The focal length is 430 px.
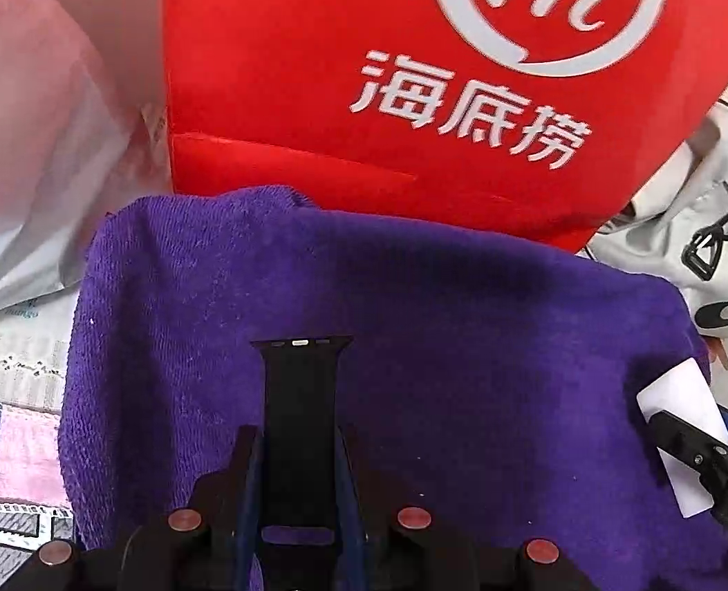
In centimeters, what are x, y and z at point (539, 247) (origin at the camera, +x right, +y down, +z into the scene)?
(8.7, -2.4, 19.7)

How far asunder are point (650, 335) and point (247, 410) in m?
0.247

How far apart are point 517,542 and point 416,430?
0.235ft

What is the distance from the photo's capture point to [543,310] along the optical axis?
21.7 cm

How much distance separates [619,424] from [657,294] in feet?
0.287

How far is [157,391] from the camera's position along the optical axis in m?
0.132

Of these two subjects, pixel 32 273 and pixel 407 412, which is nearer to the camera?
pixel 32 273

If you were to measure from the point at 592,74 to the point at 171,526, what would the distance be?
0.184 metres

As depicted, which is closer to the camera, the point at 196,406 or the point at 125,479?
the point at 125,479

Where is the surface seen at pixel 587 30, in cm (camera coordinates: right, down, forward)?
(7.9, -8.9, 10.8)

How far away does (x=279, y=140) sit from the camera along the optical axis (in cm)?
15.0

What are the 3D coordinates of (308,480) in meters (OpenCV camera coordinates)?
(-0.013, 0.048, 0.103)

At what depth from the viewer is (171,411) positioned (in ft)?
0.441

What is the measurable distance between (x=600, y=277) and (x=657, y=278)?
0.204ft

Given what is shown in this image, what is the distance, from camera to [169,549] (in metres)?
0.059

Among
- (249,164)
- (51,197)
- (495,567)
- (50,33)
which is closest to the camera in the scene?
(495,567)

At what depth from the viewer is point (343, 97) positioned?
135 mm

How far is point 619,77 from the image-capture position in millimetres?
124

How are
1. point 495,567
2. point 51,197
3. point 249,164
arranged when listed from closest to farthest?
point 495,567 < point 51,197 < point 249,164

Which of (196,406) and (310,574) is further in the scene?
(196,406)

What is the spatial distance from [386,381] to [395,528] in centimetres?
10.0

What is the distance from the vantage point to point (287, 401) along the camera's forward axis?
110 mm

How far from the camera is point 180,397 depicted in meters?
0.139
